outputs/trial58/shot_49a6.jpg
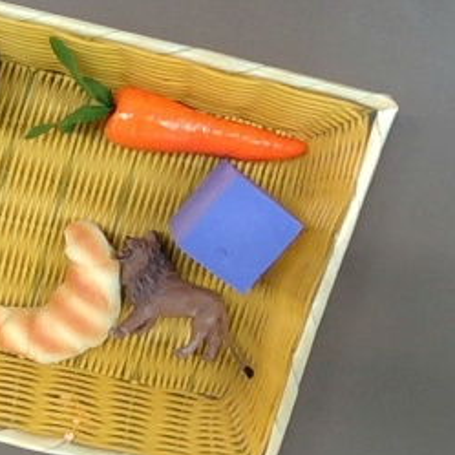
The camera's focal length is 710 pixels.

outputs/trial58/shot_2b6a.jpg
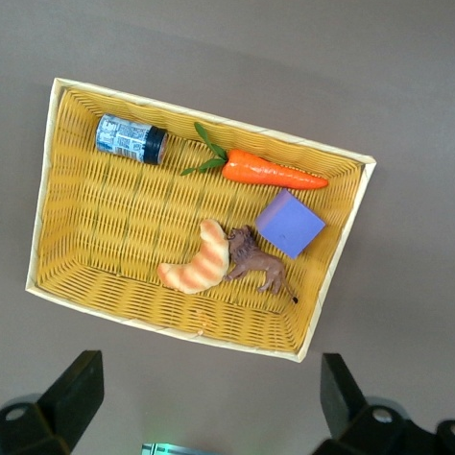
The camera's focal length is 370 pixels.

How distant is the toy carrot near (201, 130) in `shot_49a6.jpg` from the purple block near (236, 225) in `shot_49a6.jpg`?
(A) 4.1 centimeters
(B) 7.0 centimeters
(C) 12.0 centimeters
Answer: (B) 7.0 centimeters
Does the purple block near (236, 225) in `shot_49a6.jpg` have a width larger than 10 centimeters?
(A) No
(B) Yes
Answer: (A) No
